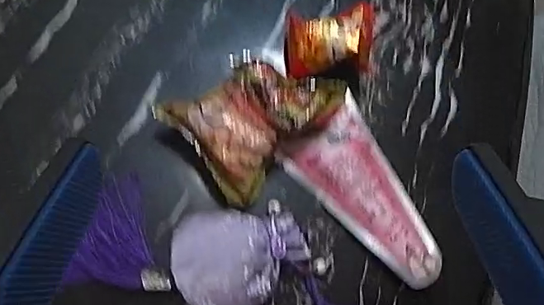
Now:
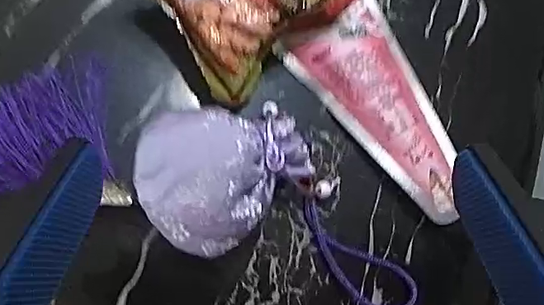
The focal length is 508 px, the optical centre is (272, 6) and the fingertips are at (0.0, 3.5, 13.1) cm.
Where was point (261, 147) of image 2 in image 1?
[267, 239]
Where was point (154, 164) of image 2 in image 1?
[185, 256]
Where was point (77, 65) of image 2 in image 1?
[117, 179]
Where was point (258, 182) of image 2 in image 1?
[266, 266]
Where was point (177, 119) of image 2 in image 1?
[201, 220]
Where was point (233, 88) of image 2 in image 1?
[243, 193]
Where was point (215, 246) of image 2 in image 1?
out of view
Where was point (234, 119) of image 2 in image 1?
[245, 217]
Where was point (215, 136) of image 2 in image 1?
[231, 232]
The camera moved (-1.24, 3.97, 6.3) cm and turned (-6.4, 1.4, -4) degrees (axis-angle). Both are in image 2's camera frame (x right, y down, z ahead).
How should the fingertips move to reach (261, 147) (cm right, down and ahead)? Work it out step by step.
In image 1: (267, 239)
Lens distortion: too large to triangulate
Estimated depth ≈ 21.3 cm
Right of the camera ≈ -0.5 cm
Down from the camera ≈ 6.1 cm
From the fingertips = (right, down, depth) - fingertips = (-0.5, 6.1, 21.3) - (0.0, 3.5, 13.1) = (-0.5, 2.6, 8.2) cm
Between the fingers? no
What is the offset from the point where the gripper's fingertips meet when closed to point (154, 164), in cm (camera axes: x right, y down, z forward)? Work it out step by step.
In image 1: (185, 256)
Lens distortion: too large to triangulate
Estimated depth ≈ 20.3 cm
Right of the camera ≈ -5.0 cm
Down from the camera ≈ 6.7 cm
From the fingertips = (right, down, depth) - fingertips = (-5.0, 6.7, 20.3) - (0.0, 3.5, 13.1) = (-5.0, 3.2, 7.2) cm
Between the fingers? no
